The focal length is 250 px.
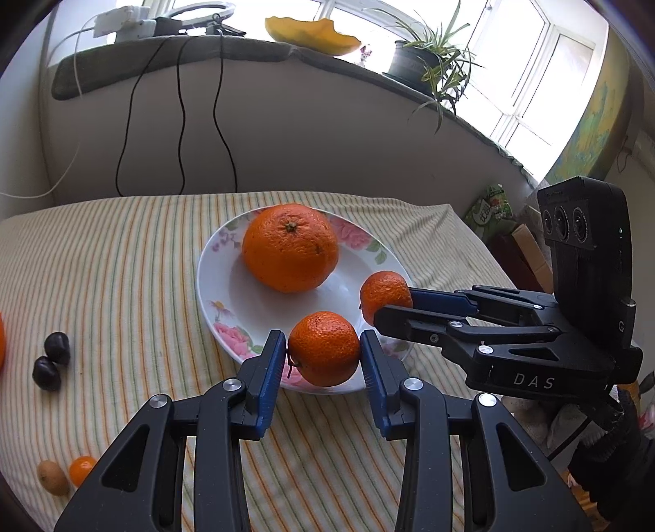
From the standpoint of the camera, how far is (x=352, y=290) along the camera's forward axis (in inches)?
9.09

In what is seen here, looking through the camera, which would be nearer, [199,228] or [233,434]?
[233,434]

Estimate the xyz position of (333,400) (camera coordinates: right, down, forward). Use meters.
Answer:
(0.008, 0.091, 0.160)

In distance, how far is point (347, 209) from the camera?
0.33 meters

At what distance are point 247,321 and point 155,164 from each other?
0.35 m

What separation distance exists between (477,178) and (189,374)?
0.86 m

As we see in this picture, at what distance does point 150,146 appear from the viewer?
301 millimetres

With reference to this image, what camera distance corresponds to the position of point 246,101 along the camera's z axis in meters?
0.33

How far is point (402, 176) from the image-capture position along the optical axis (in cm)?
57.3

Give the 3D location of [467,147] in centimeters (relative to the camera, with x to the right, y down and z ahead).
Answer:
(40.1, -34.1, 54.7)

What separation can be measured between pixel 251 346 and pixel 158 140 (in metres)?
0.37

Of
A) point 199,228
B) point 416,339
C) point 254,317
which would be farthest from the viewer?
point 199,228

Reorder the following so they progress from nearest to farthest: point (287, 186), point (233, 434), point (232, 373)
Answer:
point (233, 434) → point (232, 373) → point (287, 186)

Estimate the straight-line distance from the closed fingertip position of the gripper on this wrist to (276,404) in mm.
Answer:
64

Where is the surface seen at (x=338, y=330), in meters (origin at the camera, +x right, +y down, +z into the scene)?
(0.008, 0.028, 0.115)

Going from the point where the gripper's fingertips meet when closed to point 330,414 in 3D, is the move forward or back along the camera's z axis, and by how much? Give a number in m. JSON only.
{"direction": "forward", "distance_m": 0.022}

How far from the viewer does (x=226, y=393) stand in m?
0.07

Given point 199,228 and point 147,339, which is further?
point 199,228

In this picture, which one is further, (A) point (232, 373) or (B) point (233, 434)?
(A) point (232, 373)

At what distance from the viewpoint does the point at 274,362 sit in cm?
9.6

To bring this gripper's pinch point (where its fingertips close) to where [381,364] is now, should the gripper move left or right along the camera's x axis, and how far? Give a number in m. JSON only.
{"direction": "right", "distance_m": 0.024}

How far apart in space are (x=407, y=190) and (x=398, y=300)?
1.819 ft

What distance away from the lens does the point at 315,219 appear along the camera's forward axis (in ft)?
0.61

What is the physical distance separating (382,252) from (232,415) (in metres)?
0.21

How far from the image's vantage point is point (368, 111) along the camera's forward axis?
41.1cm

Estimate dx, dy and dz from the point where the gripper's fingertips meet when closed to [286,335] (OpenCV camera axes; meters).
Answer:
(-0.027, 0.013, 0.052)

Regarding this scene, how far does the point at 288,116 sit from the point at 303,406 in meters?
0.43
